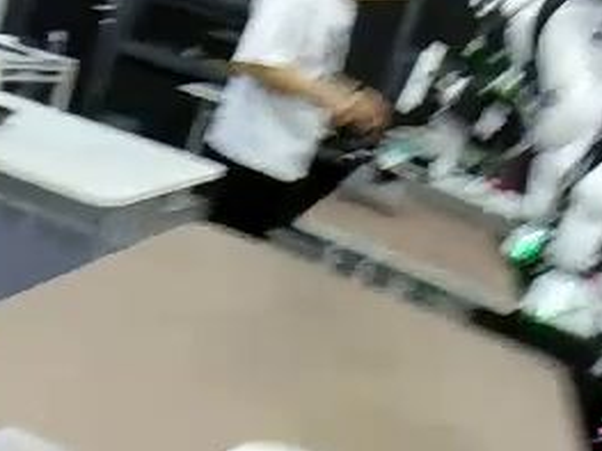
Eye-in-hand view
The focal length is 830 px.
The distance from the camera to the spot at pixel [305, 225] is 211.1 cm.
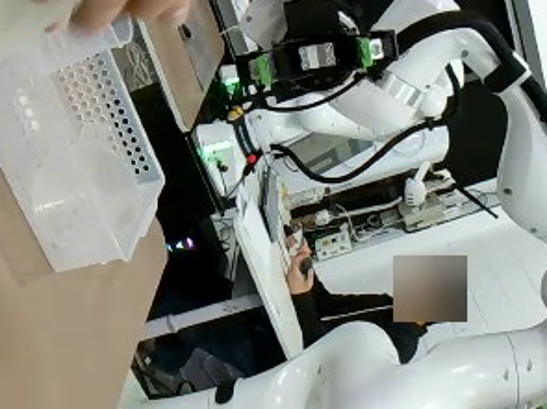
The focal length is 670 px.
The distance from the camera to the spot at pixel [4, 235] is 52.5 cm.
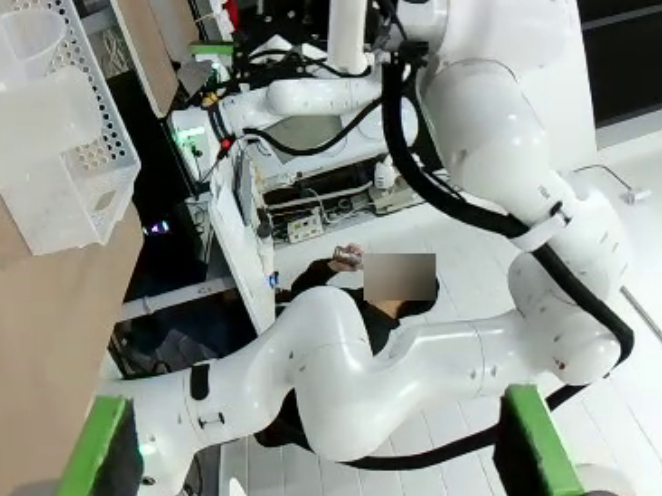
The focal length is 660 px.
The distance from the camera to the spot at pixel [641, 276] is 317.6 cm.
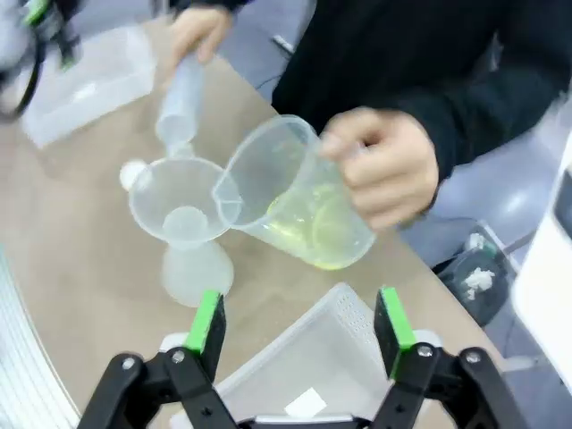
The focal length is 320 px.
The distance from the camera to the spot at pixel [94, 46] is 58.5 cm.
